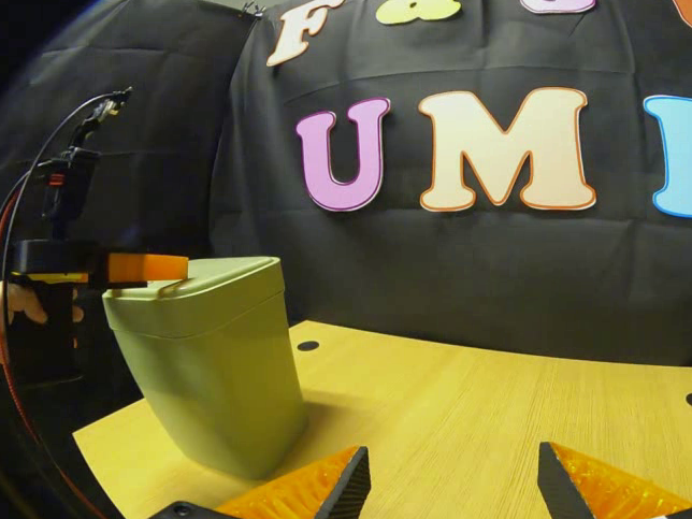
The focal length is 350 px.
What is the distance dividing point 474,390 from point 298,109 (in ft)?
2.990

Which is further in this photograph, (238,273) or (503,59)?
(503,59)

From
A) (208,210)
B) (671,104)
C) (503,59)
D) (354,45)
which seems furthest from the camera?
(208,210)

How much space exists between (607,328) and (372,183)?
0.632 metres

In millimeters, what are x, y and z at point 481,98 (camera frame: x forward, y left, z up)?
(615, -254, 401)

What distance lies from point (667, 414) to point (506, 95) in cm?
76.3

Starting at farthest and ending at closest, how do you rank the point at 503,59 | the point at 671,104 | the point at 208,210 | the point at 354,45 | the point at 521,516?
the point at 208,210, the point at 354,45, the point at 503,59, the point at 671,104, the point at 521,516

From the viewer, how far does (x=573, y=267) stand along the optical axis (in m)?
0.548

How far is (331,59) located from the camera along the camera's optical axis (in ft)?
2.664

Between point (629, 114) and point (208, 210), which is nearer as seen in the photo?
point (629, 114)

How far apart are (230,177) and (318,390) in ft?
2.723

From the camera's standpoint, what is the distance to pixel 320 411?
0.533 meters

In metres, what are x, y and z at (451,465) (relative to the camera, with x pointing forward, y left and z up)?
(0.351, -0.117, -0.302)

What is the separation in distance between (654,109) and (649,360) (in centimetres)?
60.5

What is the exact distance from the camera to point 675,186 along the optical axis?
0.397m

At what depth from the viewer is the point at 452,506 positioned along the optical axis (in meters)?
0.279

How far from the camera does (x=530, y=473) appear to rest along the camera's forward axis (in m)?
0.298

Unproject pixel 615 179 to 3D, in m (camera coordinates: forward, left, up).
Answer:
(0.476, -0.480, 0.192)

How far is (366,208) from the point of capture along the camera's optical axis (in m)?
0.804

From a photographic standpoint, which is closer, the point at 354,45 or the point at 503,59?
the point at 503,59

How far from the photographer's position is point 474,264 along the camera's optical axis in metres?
0.673

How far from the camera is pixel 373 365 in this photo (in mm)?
679

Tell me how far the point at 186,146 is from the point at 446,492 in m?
1.174
